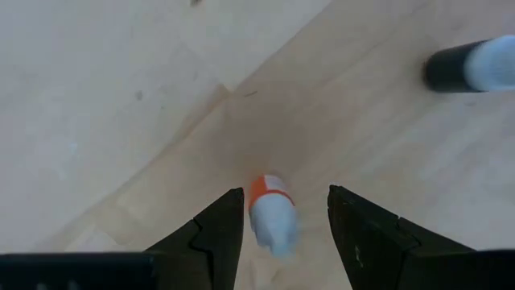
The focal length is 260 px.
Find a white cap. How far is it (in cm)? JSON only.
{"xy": [269, 217], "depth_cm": 9.4}
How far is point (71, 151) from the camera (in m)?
0.12
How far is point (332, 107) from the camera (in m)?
0.12
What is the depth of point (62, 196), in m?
0.12
